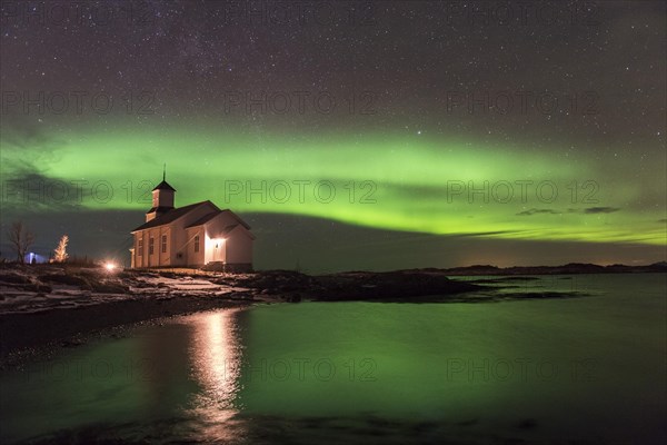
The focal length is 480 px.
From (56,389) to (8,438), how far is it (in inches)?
110

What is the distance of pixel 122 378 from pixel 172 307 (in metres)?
13.4

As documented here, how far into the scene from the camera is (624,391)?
45.1 feet

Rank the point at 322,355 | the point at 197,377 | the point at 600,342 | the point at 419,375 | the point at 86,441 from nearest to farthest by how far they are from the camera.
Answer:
the point at 86,441 < the point at 197,377 < the point at 419,375 < the point at 322,355 < the point at 600,342

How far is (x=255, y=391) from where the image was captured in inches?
434

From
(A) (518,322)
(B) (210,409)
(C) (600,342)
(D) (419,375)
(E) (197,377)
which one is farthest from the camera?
(A) (518,322)

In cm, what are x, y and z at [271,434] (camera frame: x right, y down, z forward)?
(-106, 364, 817)

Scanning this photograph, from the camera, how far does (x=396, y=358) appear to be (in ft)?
56.4

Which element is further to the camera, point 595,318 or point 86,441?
point 595,318

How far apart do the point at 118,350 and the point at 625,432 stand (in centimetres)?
1321

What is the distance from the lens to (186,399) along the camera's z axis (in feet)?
31.8

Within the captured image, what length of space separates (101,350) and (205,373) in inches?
161

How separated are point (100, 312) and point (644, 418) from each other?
1929 cm

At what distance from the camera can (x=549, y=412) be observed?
35.8ft

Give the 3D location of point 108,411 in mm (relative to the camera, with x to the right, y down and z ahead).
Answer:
(-4268, 3572, 9023)

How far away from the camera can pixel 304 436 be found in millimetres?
8297

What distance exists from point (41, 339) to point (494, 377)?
44.9 ft

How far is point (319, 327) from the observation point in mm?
24047

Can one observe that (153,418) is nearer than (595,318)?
Yes

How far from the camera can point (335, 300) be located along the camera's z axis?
4109 centimetres

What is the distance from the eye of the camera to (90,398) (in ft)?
32.2

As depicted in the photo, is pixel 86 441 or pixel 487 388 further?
pixel 487 388

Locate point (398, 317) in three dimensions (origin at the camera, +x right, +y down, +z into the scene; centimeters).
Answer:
(424, 620, 3103)
